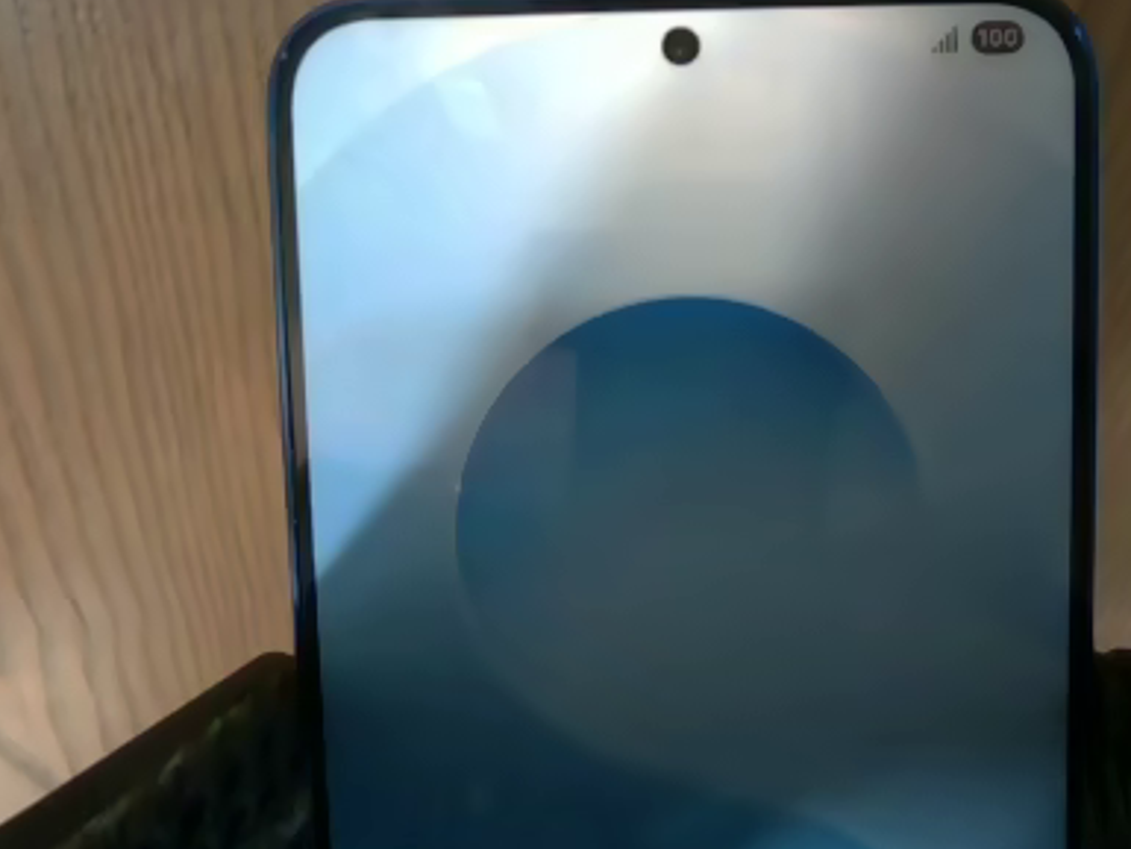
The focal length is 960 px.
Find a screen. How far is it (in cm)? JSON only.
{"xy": [685, 289], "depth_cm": 8.3}
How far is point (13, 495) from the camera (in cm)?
22.7
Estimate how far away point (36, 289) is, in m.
0.194
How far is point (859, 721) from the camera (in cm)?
8.8
